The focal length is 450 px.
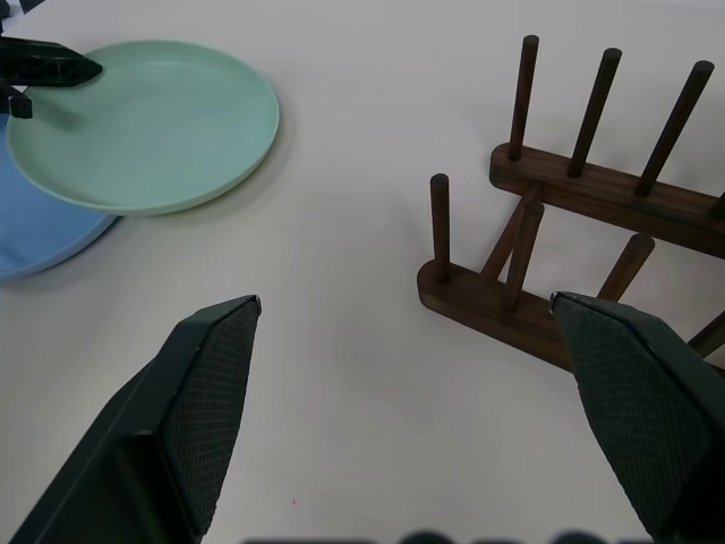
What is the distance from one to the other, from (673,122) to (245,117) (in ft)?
0.941

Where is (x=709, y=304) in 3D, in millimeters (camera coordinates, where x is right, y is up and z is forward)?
(182, -16, 229)

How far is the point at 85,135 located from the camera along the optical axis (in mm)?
345

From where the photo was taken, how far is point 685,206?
239 millimetres

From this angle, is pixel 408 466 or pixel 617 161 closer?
pixel 408 466

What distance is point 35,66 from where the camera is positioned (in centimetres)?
33.7

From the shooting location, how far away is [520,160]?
275 mm

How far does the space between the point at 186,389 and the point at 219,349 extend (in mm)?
14

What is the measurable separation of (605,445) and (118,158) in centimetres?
36.4

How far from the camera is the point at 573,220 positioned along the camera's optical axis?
10.51 inches

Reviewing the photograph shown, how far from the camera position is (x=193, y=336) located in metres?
0.077

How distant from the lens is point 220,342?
8.1cm

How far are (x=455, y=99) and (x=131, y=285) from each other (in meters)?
0.264

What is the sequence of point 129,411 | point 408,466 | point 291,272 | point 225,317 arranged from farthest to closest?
point 291,272
point 408,466
point 225,317
point 129,411

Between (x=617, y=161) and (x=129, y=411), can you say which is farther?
(x=617, y=161)

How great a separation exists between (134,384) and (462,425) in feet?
0.593

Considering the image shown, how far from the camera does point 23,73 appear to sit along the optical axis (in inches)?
13.14

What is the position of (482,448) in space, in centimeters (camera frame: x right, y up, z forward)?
(5.9, -8.4, 21.3)

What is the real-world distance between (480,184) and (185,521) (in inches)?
10.38

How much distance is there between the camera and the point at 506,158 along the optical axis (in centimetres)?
27.8

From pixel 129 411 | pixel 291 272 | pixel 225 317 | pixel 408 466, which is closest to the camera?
pixel 129 411

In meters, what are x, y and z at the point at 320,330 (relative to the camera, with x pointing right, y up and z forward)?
(-0.022, -0.033, 0.256)
